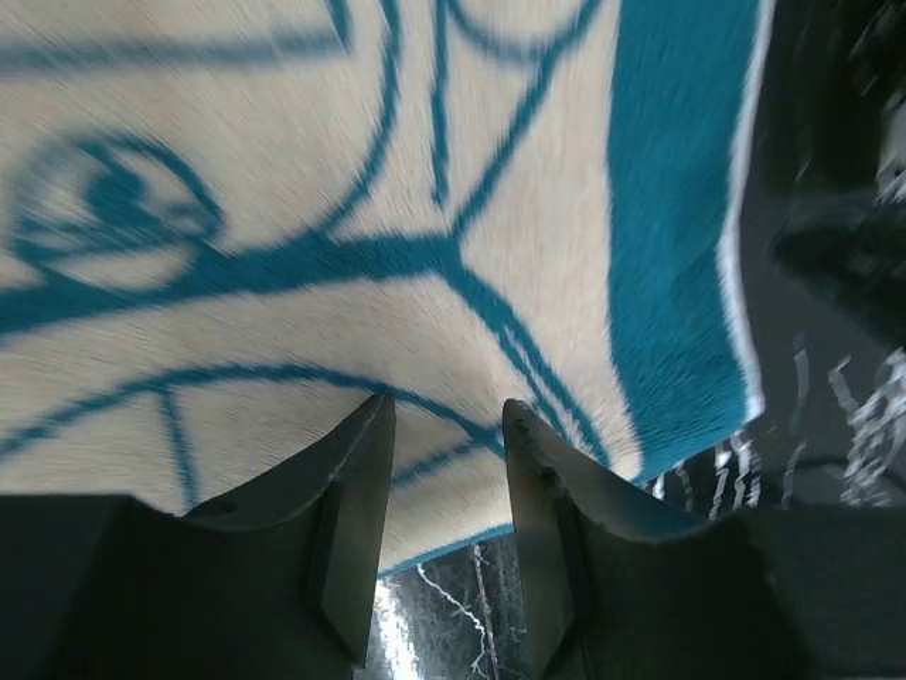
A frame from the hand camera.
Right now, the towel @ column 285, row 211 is 6.7 centimetres from the gripper tips.
